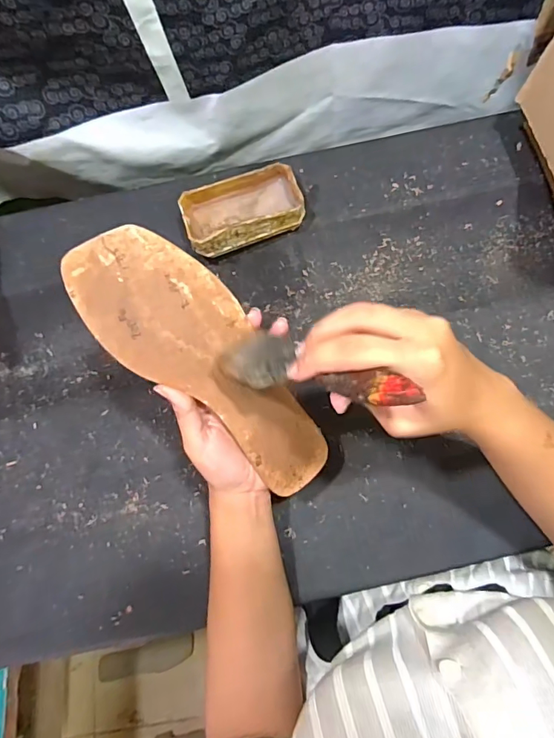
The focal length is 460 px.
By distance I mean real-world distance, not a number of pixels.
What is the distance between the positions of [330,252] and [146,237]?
242mm

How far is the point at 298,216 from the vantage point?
18.94 inches

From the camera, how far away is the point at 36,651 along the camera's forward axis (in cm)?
44.3

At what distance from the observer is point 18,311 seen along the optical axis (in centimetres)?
54.0

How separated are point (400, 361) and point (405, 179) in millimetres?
361

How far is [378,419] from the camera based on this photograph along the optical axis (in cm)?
26.6

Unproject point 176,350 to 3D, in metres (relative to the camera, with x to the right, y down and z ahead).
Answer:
(-0.071, -0.014, 0.337)

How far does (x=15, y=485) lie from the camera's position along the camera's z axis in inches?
18.78

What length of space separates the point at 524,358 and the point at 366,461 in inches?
7.50

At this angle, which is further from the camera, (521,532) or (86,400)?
(86,400)

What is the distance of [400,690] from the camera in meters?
0.258

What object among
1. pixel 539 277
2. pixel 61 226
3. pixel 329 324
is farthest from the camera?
pixel 61 226

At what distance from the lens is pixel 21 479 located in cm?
47.9

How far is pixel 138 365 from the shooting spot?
1.097ft

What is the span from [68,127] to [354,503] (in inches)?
23.65

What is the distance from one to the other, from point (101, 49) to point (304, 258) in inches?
13.74

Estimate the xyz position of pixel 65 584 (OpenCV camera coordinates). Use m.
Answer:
(-0.193, 0.197, 0.454)

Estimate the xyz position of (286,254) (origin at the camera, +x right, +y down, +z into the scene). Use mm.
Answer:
(12, -132, 519)

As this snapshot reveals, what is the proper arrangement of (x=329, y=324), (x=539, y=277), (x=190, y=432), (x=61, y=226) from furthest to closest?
(x=61, y=226) > (x=539, y=277) > (x=190, y=432) > (x=329, y=324)

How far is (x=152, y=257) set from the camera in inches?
13.05

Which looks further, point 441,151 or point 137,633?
point 441,151

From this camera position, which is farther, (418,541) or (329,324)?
(418,541)

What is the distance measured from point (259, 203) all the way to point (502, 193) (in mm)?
281
